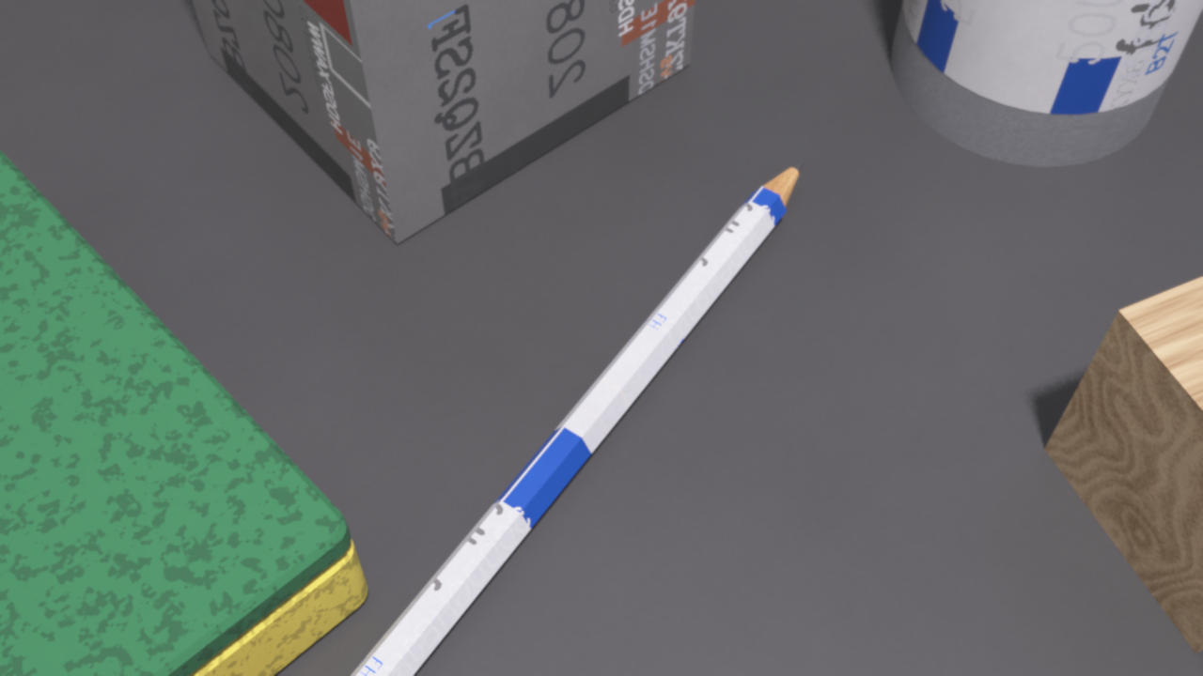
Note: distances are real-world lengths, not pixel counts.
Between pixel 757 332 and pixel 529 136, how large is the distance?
61 mm

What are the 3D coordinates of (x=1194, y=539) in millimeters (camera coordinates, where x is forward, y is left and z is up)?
(202, -89, -30)

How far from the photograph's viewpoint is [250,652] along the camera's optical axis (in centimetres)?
19.7

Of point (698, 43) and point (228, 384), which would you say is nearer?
point (228, 384)

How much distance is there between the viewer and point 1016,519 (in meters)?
0.225

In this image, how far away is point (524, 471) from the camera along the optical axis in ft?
0.728

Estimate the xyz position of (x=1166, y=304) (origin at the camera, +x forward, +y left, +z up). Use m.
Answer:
(0.200, -0.085, 0.005)

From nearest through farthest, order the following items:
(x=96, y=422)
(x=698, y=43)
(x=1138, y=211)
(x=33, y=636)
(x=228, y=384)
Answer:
1. (x=33, y=636)
2. (x=96, y=422)
3. (x=228, y=384)
4. (x=1138, y=211)
5. (x=698, y=43)

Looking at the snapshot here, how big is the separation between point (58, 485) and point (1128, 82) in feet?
0.663

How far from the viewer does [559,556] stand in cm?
22.1

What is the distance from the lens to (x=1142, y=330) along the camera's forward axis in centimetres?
19.7

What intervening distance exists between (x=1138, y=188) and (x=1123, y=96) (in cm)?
2.1

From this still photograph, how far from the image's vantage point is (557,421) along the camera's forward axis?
0.236 m

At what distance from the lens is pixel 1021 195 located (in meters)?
0.267

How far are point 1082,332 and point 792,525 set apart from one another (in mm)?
69

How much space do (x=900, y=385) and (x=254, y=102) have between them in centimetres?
14.5

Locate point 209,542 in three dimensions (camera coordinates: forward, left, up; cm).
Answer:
(19.5, 5.7, -3.0)

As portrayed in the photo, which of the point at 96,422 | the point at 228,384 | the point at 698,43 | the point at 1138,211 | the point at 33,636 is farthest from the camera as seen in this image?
the point at 698,43

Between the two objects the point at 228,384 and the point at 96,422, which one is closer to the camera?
the point at 96,422

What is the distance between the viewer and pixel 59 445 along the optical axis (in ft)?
0.669

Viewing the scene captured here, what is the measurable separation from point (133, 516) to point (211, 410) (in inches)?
0.80

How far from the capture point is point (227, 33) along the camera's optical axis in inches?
10.61

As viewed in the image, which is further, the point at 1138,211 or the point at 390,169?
the point at 1138,211
